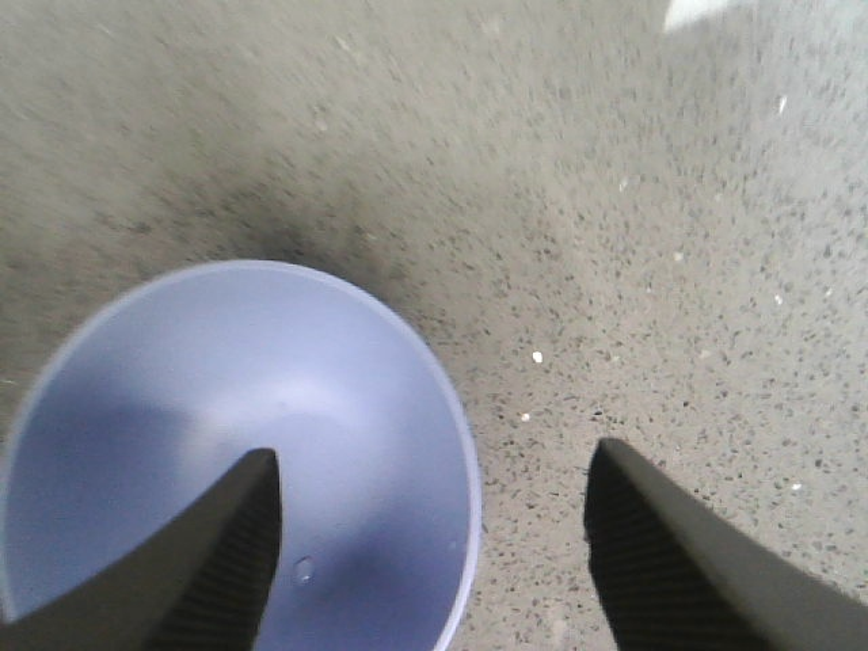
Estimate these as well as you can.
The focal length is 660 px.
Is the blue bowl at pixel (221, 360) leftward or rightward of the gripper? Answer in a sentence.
With the gripper as reference, the blue bowl at pixel (221, 360) sits to the left.
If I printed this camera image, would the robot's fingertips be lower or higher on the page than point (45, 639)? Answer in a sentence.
The robot's fingertips are higher in the camera image.
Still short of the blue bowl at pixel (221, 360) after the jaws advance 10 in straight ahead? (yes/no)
no
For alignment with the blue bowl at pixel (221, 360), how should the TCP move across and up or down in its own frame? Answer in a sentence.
To center the blue bowl at pixel (221, 360) on the tool axis, the gripper moves 3.2 in left and 1.4 in down.
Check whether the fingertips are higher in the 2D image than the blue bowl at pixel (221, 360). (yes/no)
No.
